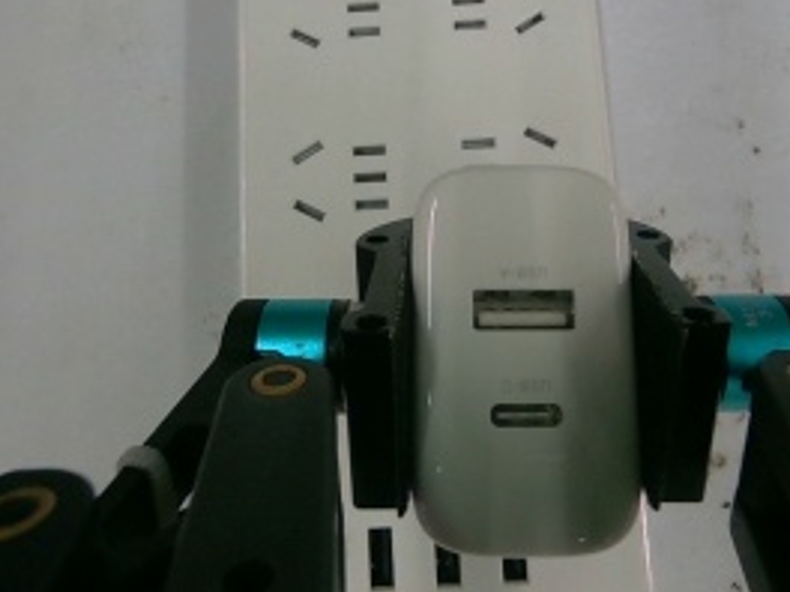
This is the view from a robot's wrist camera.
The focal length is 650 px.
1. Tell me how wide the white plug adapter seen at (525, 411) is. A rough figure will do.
3 cm
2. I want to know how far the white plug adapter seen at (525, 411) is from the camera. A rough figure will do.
8 cm
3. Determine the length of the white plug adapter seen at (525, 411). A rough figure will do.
5 cm
